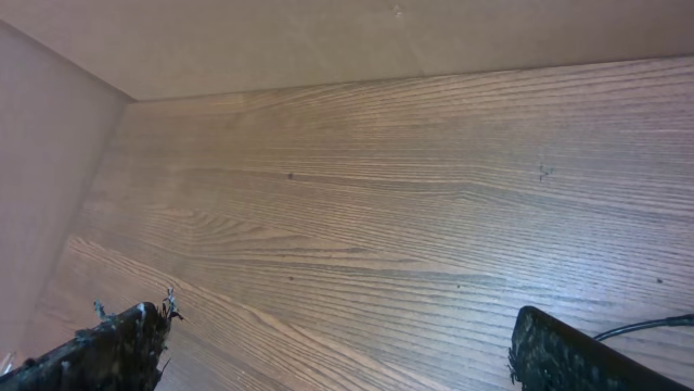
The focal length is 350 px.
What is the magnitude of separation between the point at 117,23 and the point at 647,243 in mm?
797

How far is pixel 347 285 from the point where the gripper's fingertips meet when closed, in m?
0.369

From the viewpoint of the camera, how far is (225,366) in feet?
1.668

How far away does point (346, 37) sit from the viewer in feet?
1.546

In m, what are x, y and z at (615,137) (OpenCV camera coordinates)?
(0.278, -0.057, 0.357)

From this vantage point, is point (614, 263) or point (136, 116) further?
point (136, 116)

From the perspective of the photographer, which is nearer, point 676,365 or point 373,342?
point 676,365

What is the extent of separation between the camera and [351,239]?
472 mm

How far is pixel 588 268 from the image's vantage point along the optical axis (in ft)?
1.090

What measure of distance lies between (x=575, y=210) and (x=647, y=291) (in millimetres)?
90

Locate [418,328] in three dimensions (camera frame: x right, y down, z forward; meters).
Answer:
(0.083, 0.151, 0.392)

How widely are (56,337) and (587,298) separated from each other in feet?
3.242

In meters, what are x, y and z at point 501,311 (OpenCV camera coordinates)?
(0.161, 0.120, 0.357)

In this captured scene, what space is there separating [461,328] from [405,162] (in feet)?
0.701

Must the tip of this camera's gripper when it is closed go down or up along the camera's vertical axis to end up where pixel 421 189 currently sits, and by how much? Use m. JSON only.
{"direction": "up", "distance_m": 0.040}

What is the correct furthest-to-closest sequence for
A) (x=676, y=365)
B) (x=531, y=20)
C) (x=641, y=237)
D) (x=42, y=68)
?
(x=42, y=68) > (x=531, y=20) > (x=641, y=237) > (x=676, y=365)

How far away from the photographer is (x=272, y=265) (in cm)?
52.6

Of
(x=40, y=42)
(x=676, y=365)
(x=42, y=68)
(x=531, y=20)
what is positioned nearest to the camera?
(x=676, y=365)

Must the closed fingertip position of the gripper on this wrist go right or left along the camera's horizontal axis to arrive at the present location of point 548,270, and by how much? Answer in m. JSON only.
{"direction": "right", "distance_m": 0.203}

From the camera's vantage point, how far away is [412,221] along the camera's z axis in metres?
0.438

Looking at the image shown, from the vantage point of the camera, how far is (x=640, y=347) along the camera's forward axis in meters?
0.297

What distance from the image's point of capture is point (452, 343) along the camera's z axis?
0.370m

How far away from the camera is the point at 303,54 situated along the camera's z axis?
0.534 meters

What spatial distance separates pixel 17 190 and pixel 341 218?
0.831 metres

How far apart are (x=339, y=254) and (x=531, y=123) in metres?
0.284

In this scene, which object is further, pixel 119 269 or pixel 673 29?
pixel 119 269

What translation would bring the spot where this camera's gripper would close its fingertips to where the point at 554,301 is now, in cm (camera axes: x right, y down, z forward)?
(20.4, 6.9, 24.2)
